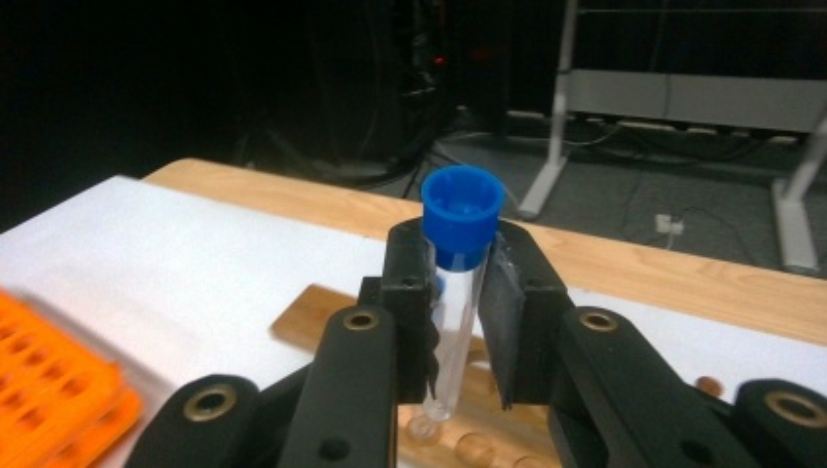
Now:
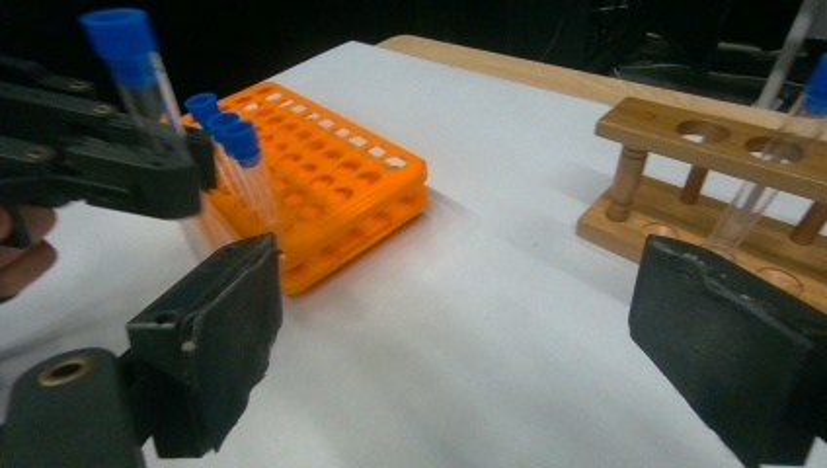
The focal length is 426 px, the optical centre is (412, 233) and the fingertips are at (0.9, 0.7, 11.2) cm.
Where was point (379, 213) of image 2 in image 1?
[67, 447]
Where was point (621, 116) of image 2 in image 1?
[294, 314]
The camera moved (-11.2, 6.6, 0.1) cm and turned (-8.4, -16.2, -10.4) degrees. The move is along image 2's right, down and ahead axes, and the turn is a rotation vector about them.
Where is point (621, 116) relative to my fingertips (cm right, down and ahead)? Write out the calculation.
In image 1: (294, 314)
Lens distortion: small
Corrected for the turn = (294, 314) rotated by (8.4, 16.2, 10.4) degrees = (411, 238)
Parallax in x = 411 - 621 = -210 px
Pixels from centre = 411 - 412 = -1 px
Depth = (focal length * move right - pixels from centre * move ahead) / parallax = (426 * (-11.2) - (-1) * 0.1) / (-210) = (-4771.2 - (-0.1)) / (-210) = -4771.1 / (-210) = 22.7 cm
Right of the camera = (x - centre x) * depth / focal length = (621 - 412) * 22.7 / 426 = 11.1 cm
Down from the camera = (y - centre y) * depth / focal length = (116 - 233) * 22.7 / 426 = -6.2 cm
From the fingertips = (right, down, depth) - fingertips = (11.1, -6.2, 22.7) - (0.9, 0.7, 11.2) = (10.2, -6.9, 11.5) cm
Between the fingers? no
